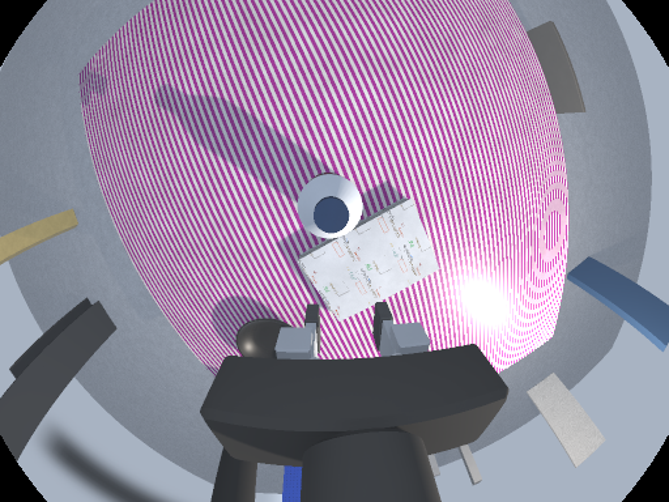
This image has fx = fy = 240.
By what amount is the book located at (371, 260) deeper than the bottle located at (329, 208) (centimetres)? Leave out the unit.
Answer:
15.2
Estimate how far from the lens the bowl located at (259, 337) is. Report lengths in centimetres. Leave out the unit.
Answer:
41.0
If I drew a straight line from the bottle located at (329, 208) to the bowl located at (259, 337), how long would it be (centimetres)? Leave out the unit.
Answer:
32.4
Is the spot at (143, 273) nearer than 20 cm to the camera or not? Yes or no?
Answer:
No
Taking the spot at (450, 326) as the closer one, how much farther is the spot at (160, 374) (centimetres)? Leave out the unit.
Answer:
98.3
From where the camera sits, does the spot at (463, 21) lie nearer than the spot at (557, 179)? Yes or no?
Answer:
Yes
